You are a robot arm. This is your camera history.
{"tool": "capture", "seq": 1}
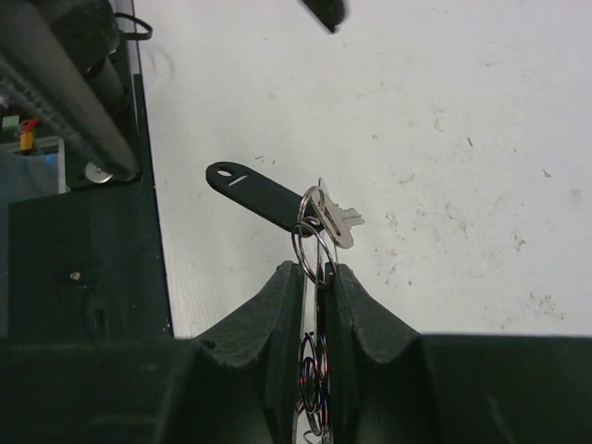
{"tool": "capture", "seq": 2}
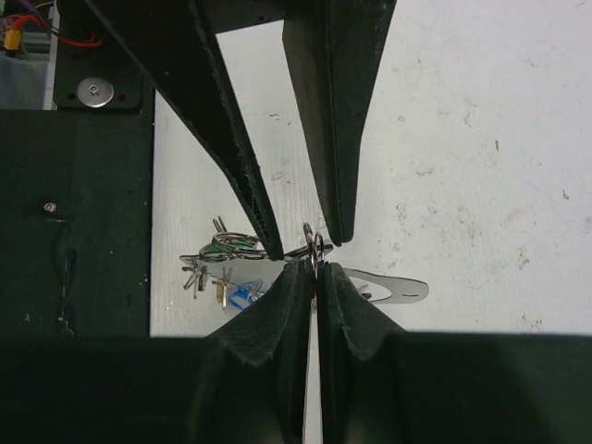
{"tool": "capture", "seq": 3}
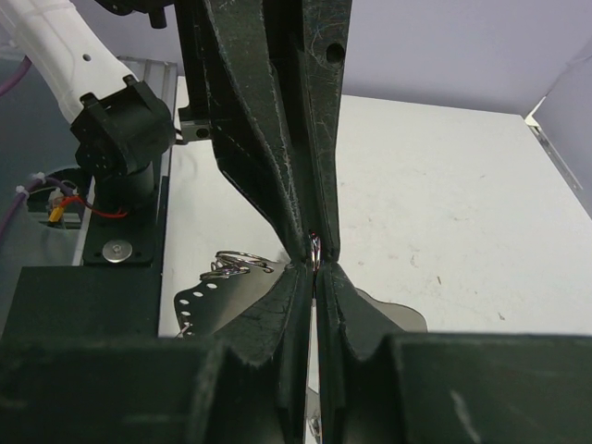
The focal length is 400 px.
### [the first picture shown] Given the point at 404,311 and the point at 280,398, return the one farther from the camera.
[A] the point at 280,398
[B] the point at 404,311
B

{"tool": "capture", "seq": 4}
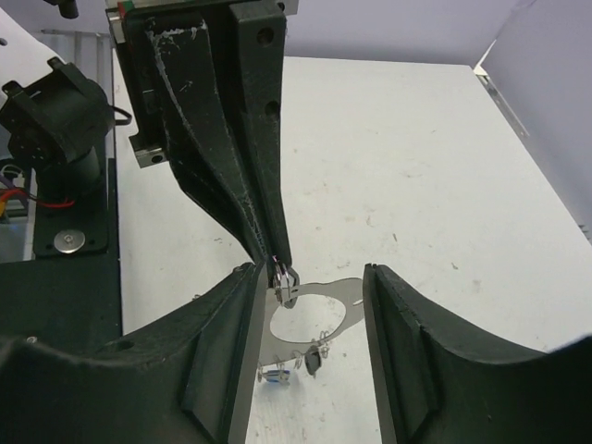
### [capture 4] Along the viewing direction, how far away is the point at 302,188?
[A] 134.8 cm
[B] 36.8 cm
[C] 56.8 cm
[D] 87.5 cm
C

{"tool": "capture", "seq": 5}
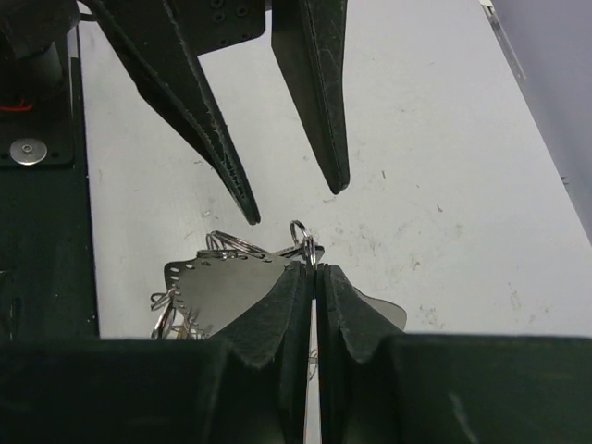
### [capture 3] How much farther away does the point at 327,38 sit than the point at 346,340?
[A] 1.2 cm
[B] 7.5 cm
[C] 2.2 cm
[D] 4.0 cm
B

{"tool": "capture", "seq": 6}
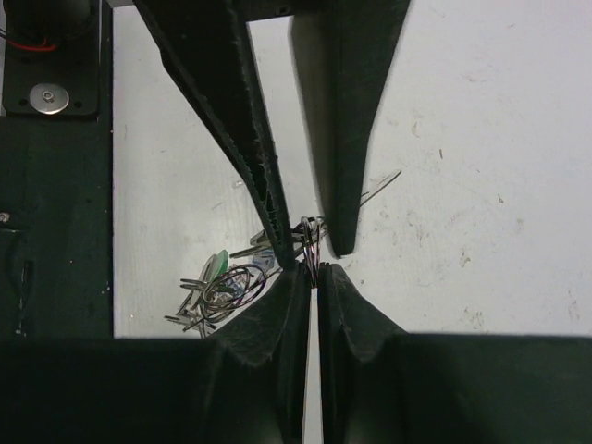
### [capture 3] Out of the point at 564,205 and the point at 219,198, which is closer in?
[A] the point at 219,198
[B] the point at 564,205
A

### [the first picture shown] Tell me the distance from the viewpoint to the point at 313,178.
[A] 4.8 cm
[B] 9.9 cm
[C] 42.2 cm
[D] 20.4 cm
C

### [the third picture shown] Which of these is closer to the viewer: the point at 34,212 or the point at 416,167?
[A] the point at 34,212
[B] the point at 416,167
A

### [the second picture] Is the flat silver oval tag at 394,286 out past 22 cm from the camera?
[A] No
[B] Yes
B

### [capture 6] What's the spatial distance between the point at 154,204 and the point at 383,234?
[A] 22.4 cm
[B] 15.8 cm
A

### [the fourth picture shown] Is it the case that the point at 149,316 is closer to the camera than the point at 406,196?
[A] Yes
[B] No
A

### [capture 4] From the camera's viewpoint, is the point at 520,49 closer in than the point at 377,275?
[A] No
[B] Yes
A

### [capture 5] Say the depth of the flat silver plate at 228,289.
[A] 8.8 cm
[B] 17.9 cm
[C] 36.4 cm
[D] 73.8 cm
B

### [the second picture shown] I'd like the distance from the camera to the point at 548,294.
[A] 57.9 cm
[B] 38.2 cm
B

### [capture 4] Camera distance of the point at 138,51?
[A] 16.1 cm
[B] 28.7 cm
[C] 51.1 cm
A

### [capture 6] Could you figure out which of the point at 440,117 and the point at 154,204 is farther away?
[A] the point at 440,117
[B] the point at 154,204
A

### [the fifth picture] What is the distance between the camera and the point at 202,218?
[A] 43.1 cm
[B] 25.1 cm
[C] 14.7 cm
A

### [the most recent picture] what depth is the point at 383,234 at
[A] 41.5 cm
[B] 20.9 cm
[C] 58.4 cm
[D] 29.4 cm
A

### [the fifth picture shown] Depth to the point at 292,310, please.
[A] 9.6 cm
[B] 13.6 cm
A

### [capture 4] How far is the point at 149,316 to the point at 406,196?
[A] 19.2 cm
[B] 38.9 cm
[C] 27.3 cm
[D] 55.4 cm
B

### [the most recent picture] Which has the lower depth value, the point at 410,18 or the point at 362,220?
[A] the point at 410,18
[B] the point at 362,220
B

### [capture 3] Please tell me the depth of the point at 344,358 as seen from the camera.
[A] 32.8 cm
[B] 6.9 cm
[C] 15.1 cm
B

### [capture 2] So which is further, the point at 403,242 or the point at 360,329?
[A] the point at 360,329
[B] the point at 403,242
B

